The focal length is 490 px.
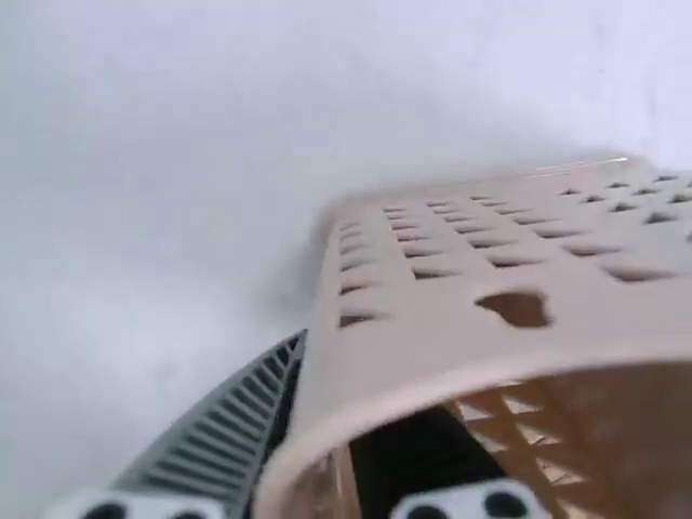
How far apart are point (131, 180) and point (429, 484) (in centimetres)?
18.4

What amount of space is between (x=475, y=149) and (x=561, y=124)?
0.120 ft

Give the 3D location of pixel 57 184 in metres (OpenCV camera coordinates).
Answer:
(-0.126, -0.033, 0.214)

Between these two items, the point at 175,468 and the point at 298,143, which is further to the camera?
the point at 298,143

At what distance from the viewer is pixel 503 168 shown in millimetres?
208

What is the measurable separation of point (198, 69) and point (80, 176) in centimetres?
7.0

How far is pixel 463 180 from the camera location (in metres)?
0.210

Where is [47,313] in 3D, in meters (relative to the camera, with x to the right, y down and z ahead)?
(-0.139, 0.024, 0.226)

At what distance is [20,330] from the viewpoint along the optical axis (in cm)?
22.8

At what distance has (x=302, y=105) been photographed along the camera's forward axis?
20.5 centimetres

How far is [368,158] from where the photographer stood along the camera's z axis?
208mm

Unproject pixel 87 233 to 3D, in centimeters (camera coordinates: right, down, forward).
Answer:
(-11.6, -1.2, 21.8)

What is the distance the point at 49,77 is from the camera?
0.205 metres

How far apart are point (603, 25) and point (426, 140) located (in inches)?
3.26

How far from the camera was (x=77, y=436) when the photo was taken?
0.239m

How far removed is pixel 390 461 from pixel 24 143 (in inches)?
8.27

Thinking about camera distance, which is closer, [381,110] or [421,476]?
[421,476]

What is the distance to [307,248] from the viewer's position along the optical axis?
0.217 meters

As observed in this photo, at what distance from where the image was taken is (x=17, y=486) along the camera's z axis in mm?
246

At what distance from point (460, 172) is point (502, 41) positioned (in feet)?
0.177
